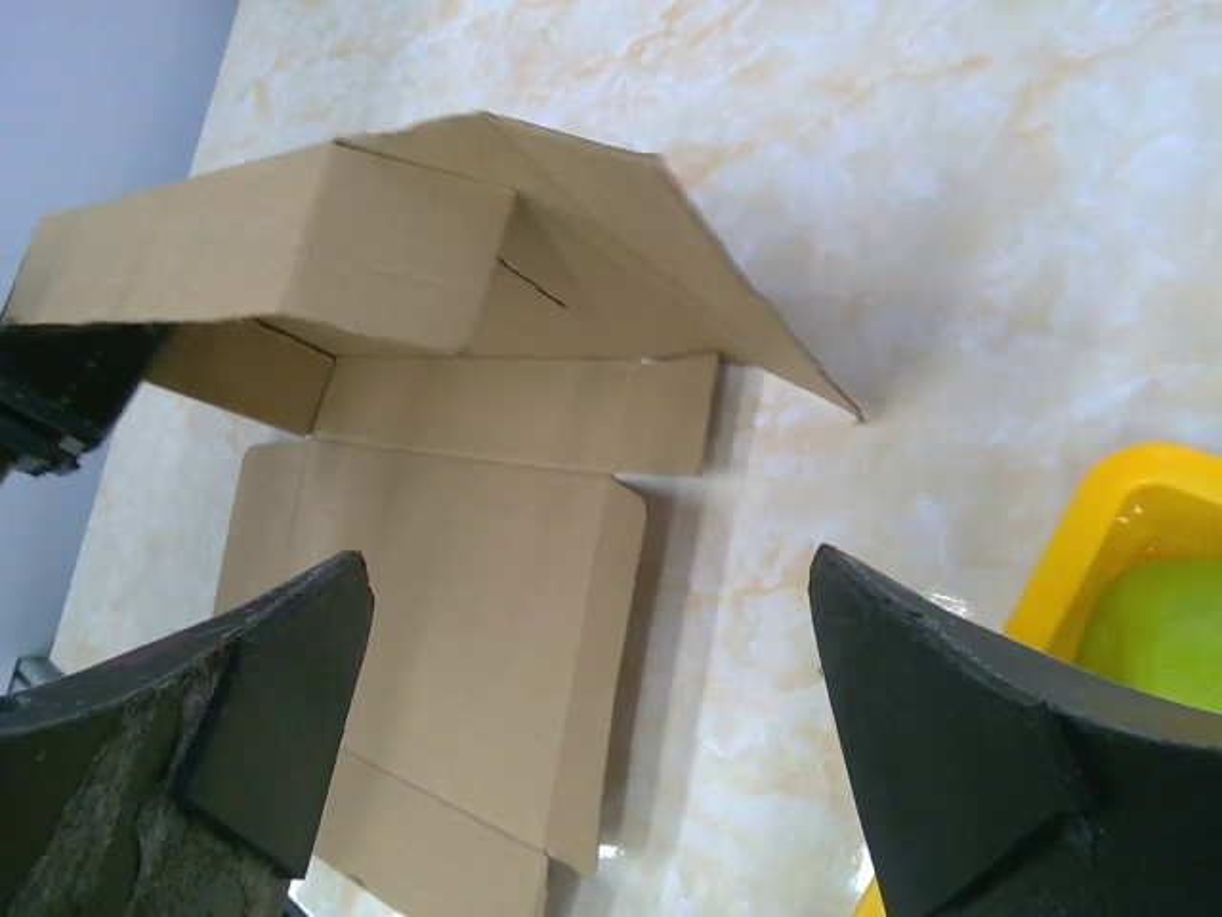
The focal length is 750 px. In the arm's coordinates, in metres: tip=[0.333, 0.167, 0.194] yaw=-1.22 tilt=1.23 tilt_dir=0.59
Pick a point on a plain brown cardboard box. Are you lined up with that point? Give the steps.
Plain brown cardboard box: at (527, 249)
Spot straight below the gripper: (851, 622)
Gap right in the image: about -0.073 m
Gap up in the image: about 0.130 m
Image right, in the arm's axes = (cos(yaw), sin(yaw)) = (cos(-1.22), sin(-1.22)) = (0.344, -0.939)
Image up, in the arm's axes = (-sin(yaw), cos(yaw)) = (0.939, 0.344)
Move = gap right * image right + gap up * image up = -0.073 * (0.344, -0.939) + 0.130 * (0.939, 0.344) = (0.097, 0.113) m
New position = tip + move = (0.333, 0.167) + (0.097, 0.113) = (0.430, 0.280) m
Length of the move = sqrt(0.097^2 + 0.113^2) = 0.149 m
Lined up (within 0.02 m)? 0.149 >= 0.02, so no
